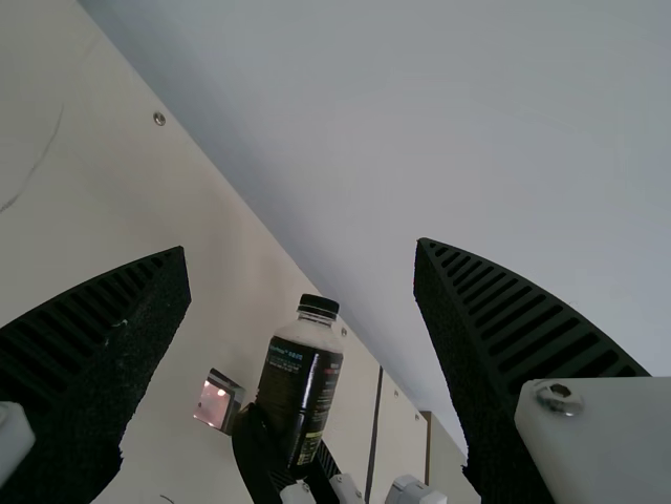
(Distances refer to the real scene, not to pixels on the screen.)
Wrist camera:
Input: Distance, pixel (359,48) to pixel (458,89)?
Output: about 4.3 inches
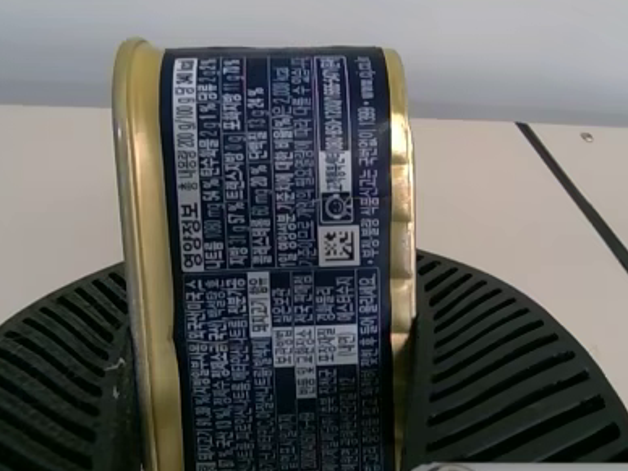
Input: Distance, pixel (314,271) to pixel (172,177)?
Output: about 1.1 inches
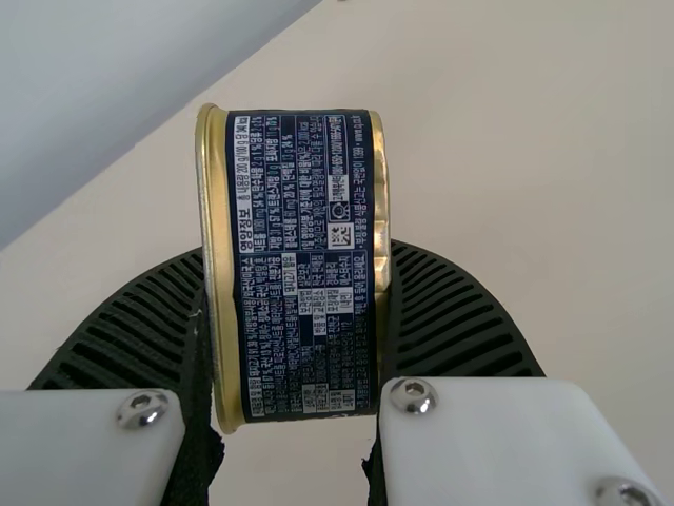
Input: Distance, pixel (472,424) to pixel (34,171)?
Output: about 16.7 inches
